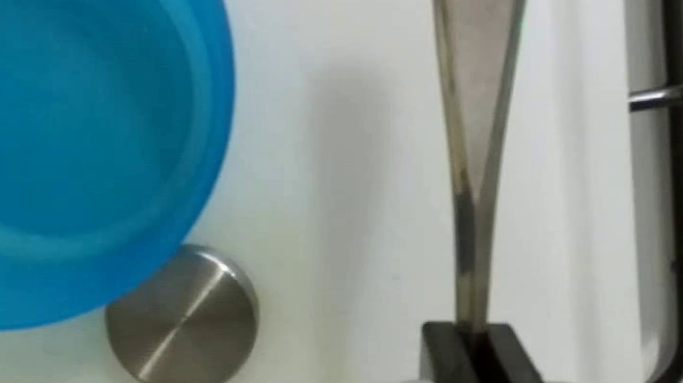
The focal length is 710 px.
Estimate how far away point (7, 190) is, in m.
0.211
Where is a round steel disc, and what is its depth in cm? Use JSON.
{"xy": [183, 322], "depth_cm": 21.0}
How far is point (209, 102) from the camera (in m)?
0.205
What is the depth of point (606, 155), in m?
0.215
